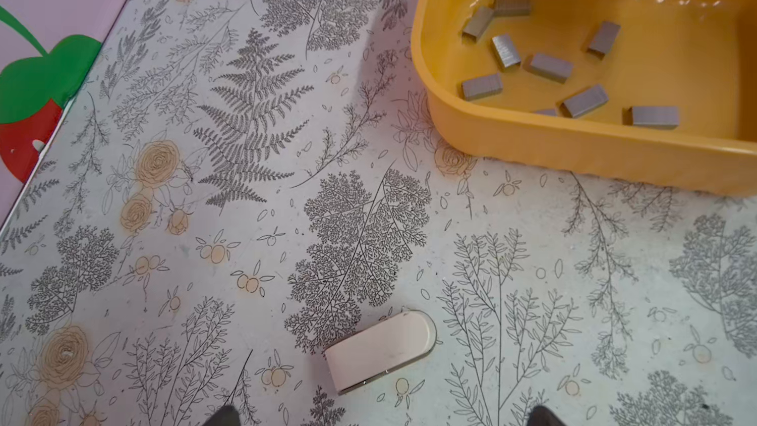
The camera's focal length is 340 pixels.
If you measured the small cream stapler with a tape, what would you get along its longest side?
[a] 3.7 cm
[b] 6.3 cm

b

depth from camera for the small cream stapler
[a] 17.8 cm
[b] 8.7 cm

a

